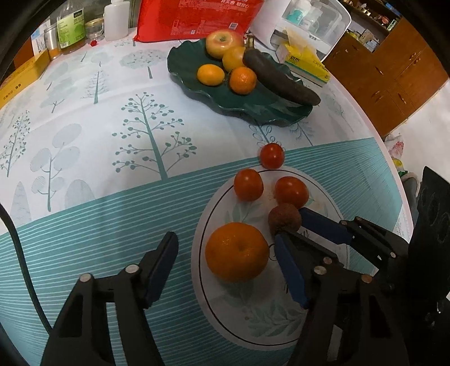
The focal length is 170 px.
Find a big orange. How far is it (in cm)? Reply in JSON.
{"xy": [237, 252], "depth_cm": 10.8}
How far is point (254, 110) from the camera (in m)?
0.200
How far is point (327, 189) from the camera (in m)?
0.204
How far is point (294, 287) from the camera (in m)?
0.074
